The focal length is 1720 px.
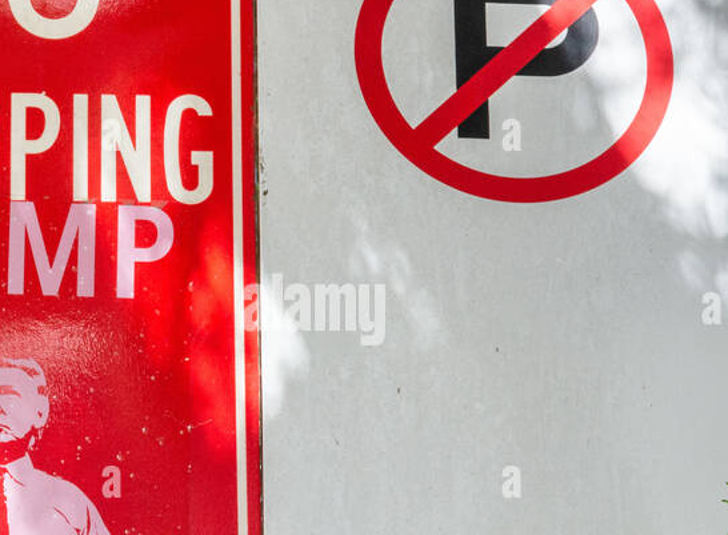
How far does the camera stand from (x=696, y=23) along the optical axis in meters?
2.35

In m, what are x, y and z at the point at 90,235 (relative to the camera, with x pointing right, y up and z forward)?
(-0.34, 0.04, 2.14)

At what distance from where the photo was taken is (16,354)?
2076mm

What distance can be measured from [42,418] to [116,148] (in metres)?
0.36

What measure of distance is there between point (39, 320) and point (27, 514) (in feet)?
0.78

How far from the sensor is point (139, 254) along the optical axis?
2.14 m

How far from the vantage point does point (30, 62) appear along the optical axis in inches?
86.4

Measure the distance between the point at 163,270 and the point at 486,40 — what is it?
0.53 m

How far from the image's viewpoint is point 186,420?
6.84ft

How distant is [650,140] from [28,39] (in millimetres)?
815

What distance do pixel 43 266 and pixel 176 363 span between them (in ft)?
0.67

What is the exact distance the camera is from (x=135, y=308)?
2.11 meters

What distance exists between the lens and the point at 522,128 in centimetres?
226

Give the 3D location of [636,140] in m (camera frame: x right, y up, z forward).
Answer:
(0.36, 0.16, 2.28)

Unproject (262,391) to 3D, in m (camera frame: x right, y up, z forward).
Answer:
(-0.13, -0.15, 2.12)

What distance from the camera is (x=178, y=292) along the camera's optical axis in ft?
7.00

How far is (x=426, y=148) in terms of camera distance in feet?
7.31

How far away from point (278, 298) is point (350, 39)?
37cm
